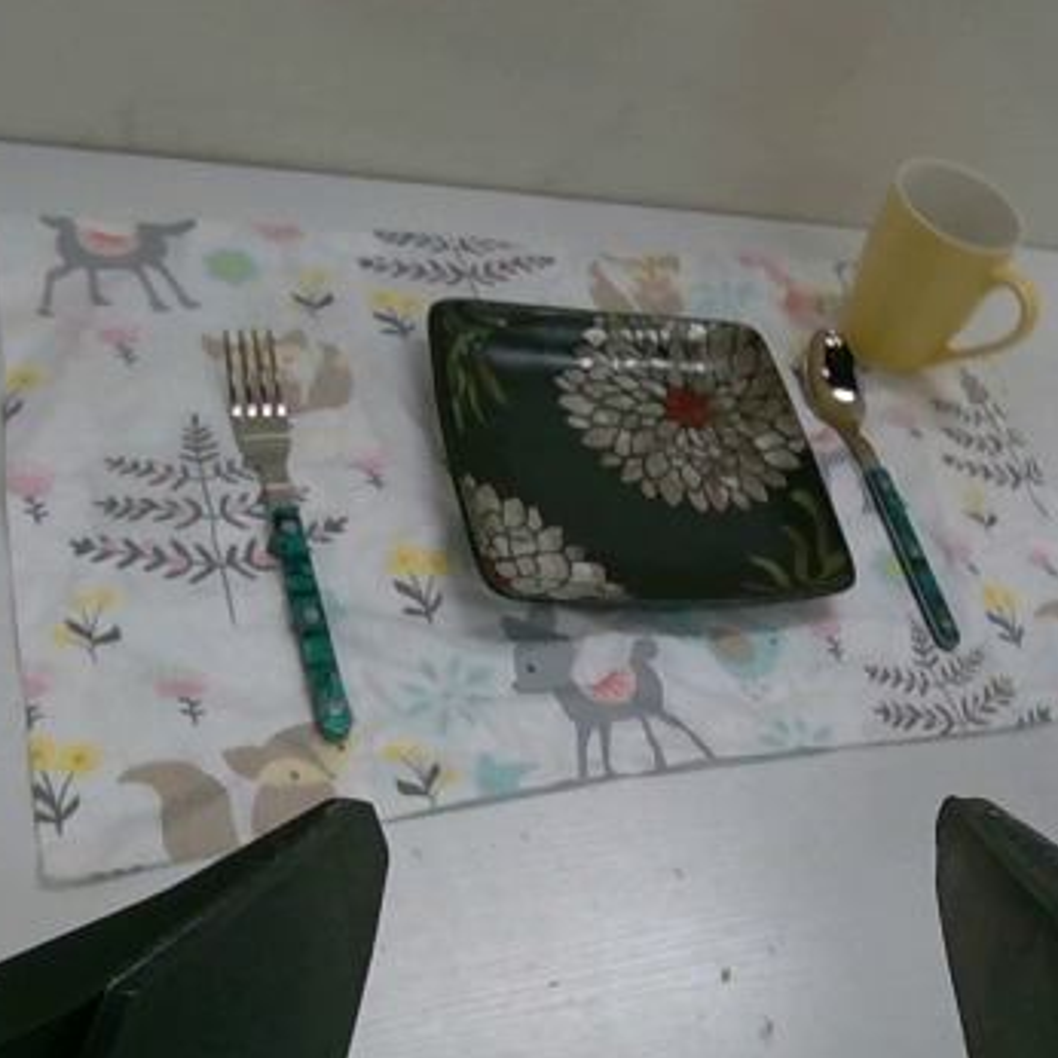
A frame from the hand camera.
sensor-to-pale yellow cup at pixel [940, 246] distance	64.7 centimetres
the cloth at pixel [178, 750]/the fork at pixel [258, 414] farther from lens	the fork
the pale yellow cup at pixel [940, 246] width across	9.1 centimetres
